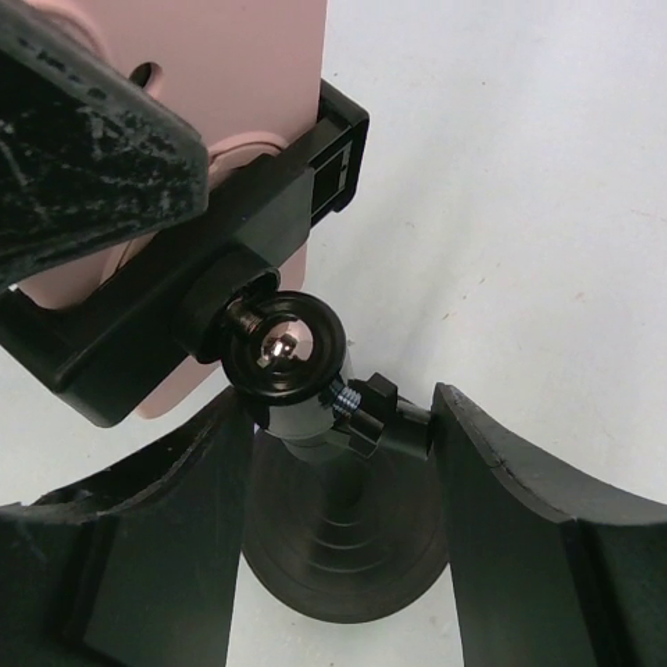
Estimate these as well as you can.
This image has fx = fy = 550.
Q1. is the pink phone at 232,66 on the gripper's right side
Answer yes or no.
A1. No

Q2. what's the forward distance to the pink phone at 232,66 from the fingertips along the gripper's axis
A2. Approximately 2.4 centimetres

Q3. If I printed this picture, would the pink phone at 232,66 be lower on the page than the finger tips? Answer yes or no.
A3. No

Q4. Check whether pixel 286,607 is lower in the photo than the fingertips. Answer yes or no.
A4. Yes

